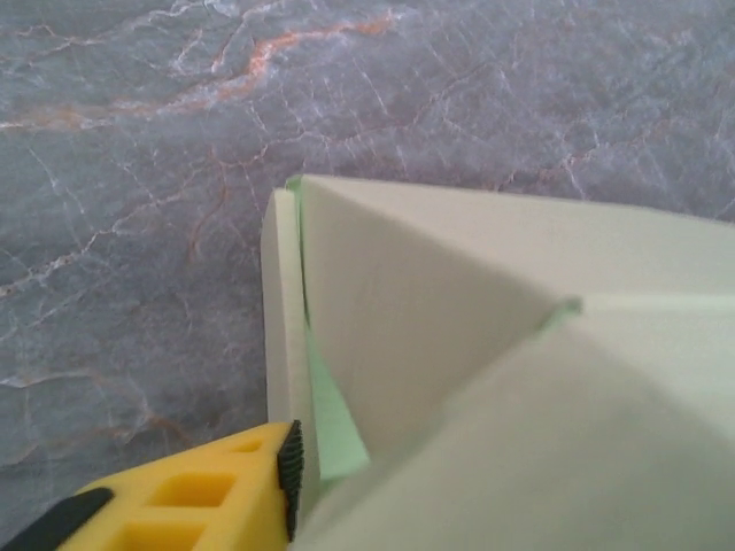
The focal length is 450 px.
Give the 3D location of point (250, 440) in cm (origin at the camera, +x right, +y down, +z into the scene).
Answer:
(-2.0, 2.9, 8.0)

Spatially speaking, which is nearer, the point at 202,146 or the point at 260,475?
the point at 260,475

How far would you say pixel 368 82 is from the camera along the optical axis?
20.0 centimetres

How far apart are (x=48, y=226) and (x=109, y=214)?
0.056 ft

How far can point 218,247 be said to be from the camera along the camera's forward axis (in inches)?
6.02

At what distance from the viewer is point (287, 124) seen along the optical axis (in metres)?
0.178

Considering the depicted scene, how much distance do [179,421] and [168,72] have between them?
12.4cm

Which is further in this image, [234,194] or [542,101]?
[542,101]

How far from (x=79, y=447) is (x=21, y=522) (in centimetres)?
2.0

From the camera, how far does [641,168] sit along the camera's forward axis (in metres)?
0.253

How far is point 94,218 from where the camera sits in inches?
5.57

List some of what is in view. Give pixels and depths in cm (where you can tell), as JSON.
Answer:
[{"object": "worktop", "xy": [138, 172], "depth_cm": 15.1}, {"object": "box", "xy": [459, 344]}]

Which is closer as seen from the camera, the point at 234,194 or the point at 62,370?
the point at 62,370

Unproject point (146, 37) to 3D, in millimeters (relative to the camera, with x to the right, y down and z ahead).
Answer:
(-81, -90, 168)

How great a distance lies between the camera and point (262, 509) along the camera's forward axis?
0.224ft

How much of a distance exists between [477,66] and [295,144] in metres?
0.115

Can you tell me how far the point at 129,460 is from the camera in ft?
0.410

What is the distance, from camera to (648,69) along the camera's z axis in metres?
0.289
